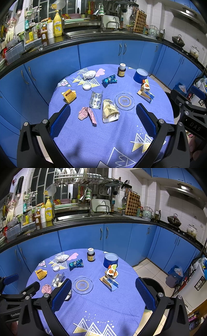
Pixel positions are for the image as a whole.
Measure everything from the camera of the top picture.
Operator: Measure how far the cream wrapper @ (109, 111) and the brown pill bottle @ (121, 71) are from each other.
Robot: ~23.5 centimetres.
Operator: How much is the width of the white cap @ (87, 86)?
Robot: ~4.1 centimetres.
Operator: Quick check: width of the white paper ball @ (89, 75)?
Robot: ~4.2 centimetres.
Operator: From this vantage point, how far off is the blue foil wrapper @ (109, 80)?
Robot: ~37.7 centimetres.
